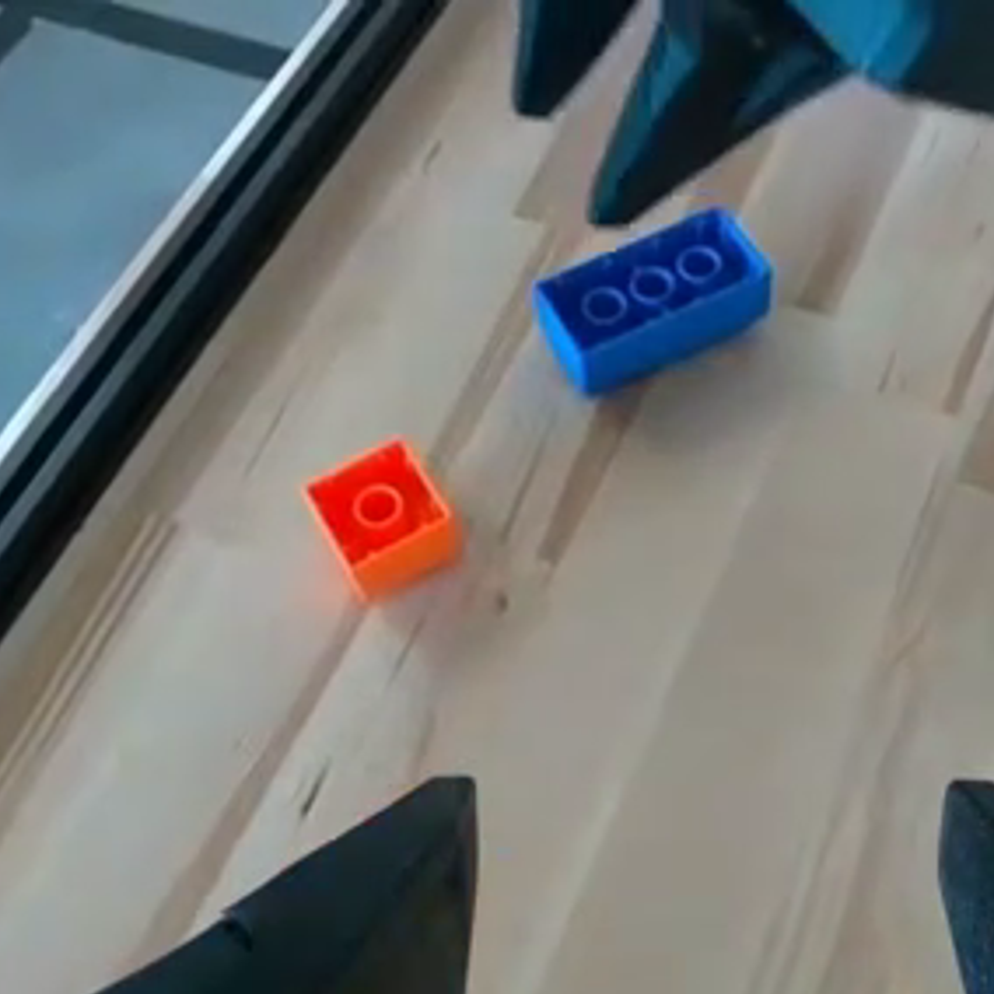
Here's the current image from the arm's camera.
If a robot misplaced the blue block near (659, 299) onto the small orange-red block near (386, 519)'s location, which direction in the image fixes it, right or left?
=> right
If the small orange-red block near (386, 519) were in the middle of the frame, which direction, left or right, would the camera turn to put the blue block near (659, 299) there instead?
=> right
